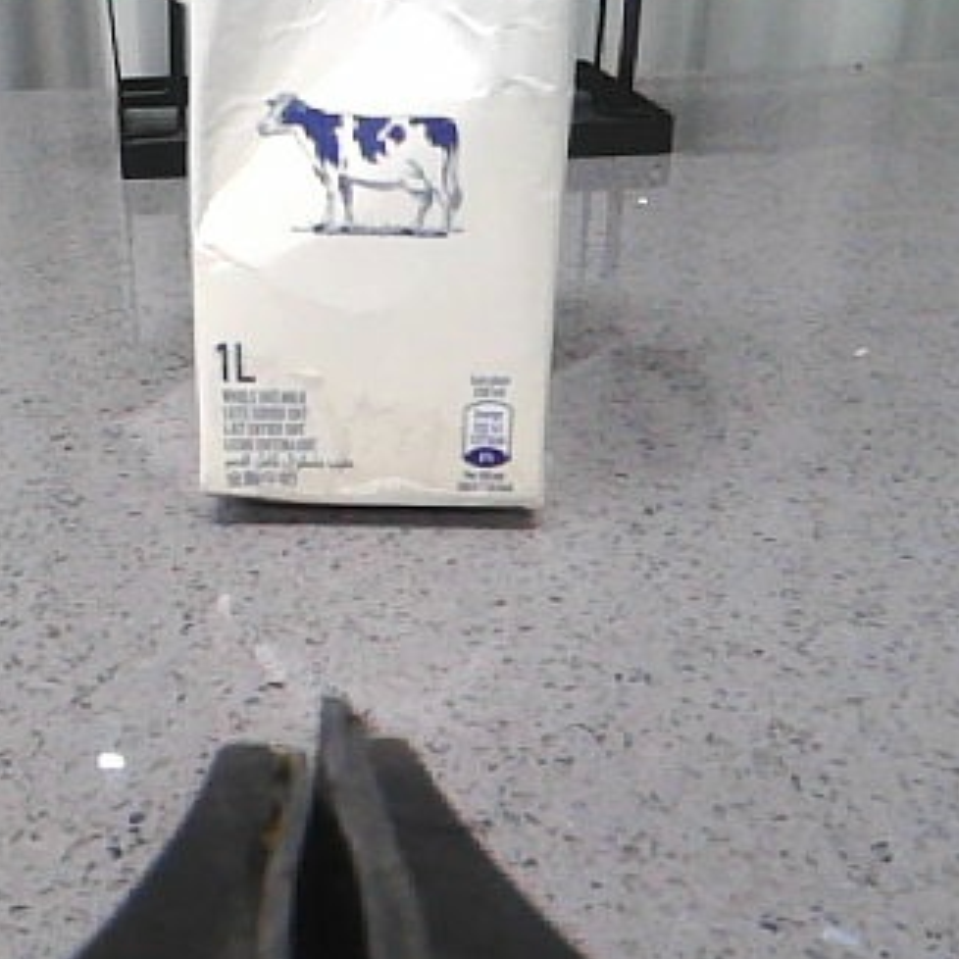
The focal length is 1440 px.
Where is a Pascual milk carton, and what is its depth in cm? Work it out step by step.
Pixel: (380, 7)
Endpoints: (192, 183), (560, 183)
Size in pixels = 560 - 192 = 368 px
True size: about 7.1 cm
Distance from the camera = focal length * true size / size in pixels = 1440 * 7.1 / 368 = 27.8 cm
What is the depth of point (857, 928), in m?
0.202
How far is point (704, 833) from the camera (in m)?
0.220
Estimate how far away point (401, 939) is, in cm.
8.4
